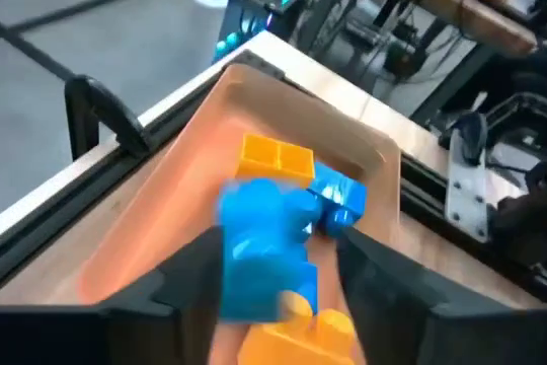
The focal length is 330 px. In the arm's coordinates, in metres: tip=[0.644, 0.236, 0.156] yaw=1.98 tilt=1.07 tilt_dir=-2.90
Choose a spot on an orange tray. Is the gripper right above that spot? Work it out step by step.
Orange tray: pixel (180, 192)
Spot straight below the gripper: (205, 353)
Offset right in the image ≈ -0.035 m
Offset up in the image ≈ 0.126 m
Image right, in the arm's axes = (cos(yaw), sin(yaw)) = (cos(1.98), sin(1.98)) = (-0.398, 0.917)
Image up, in the arm's axes = (-sin(yaw), cos(yaw)) = (-0.917, -0.398)
Move = offset right · image right + offset up · image up = -0.035 · (-0.398, 0.917) + 0.126 · (-0.917, -0.398) = (-0.102, -0.082) m
Goal = tip + move = (0.644, 0.236) + (-0.102, -0.082) = (0.542, 0.154) m
Length of the move = √((-0.102)² + (-0.082)²) = 0.131 m
Lined up (within 0.02 m)? 0.131 ≥ 0.02, so no
